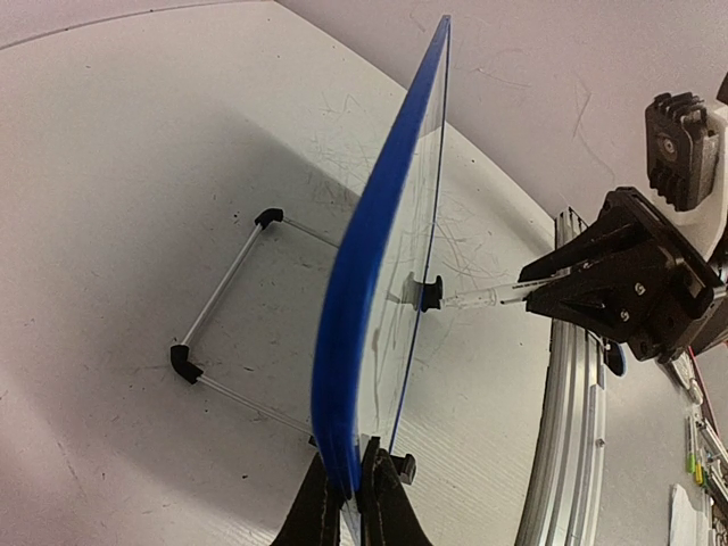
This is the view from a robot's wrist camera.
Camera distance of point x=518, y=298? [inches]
7.3 in.
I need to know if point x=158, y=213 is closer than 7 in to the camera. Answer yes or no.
No.
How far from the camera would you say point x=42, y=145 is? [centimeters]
23.9 cm.
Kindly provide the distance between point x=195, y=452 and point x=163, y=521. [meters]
0.046 m.
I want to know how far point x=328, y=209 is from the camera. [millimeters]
361 mm.
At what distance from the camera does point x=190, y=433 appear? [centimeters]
19.5 cm.
